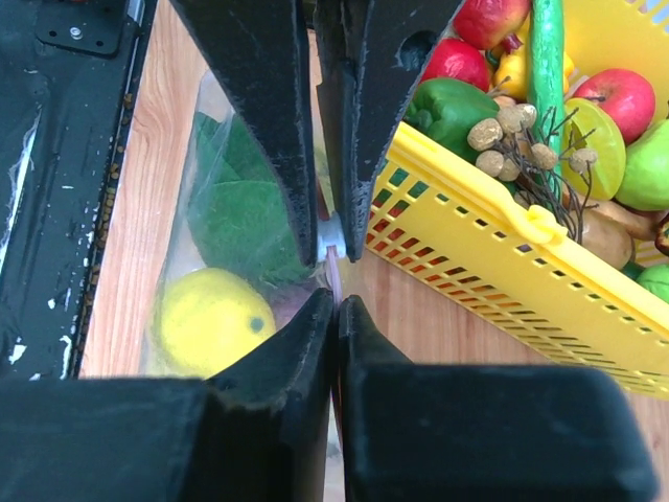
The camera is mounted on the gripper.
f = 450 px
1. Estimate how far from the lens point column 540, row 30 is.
About 39.2 cm
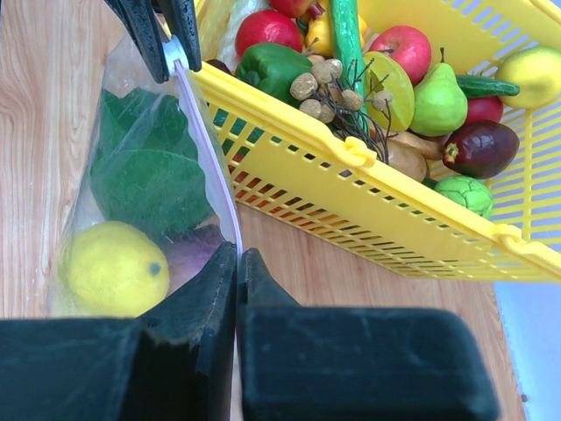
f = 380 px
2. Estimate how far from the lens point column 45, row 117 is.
About 40.1 cm
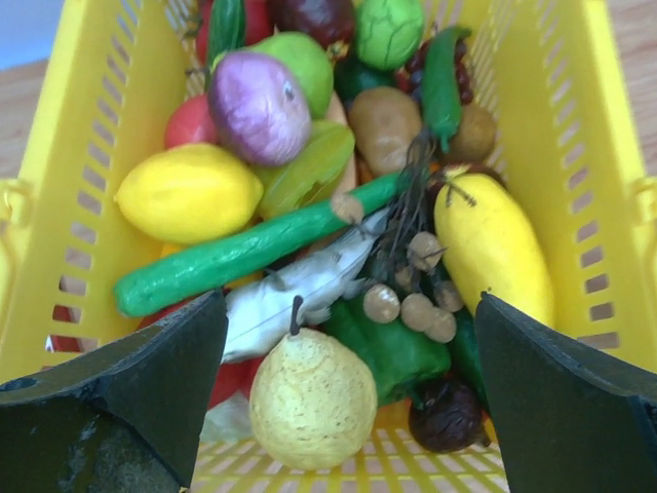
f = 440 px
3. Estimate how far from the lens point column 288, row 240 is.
About 29.8 cm
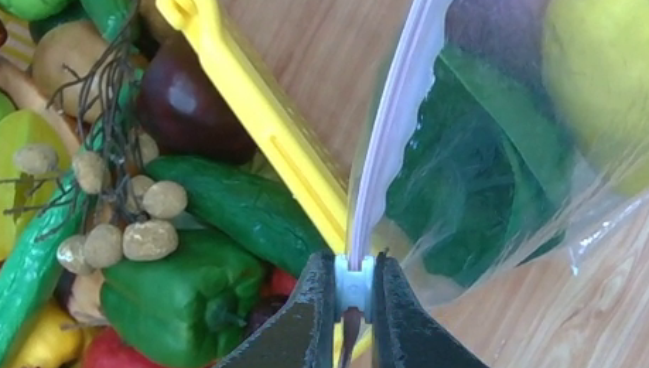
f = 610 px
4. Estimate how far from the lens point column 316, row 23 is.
About 49.2 cm
